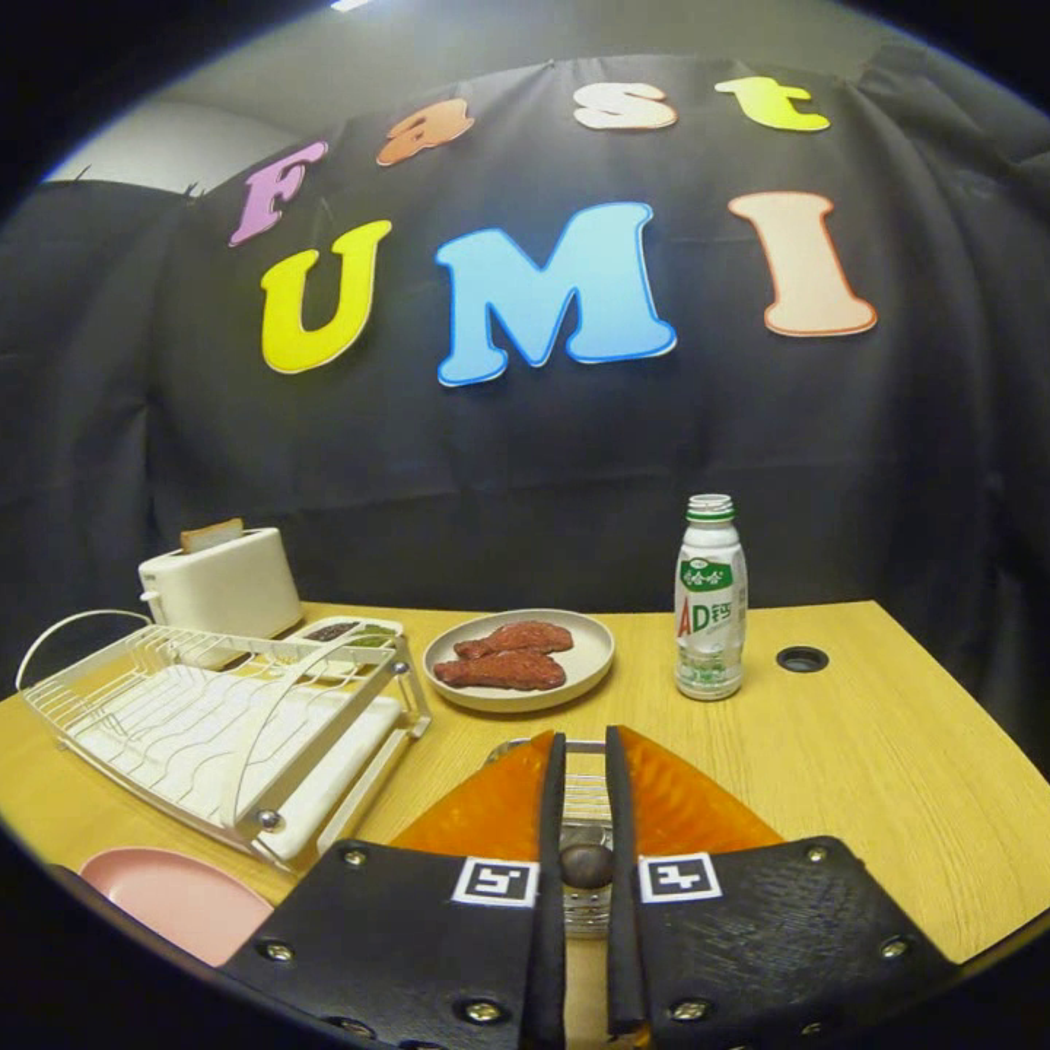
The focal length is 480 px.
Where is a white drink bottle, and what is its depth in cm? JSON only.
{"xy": [710, 598], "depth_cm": 35.1}
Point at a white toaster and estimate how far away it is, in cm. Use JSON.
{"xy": [220, 581], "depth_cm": 45.3}
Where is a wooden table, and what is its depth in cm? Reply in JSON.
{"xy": [899, 788], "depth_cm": 22.0}
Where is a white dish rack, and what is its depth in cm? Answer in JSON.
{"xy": [228, 715], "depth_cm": 32.2}
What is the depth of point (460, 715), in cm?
38.0
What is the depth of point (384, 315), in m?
0.598
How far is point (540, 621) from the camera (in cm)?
54.0
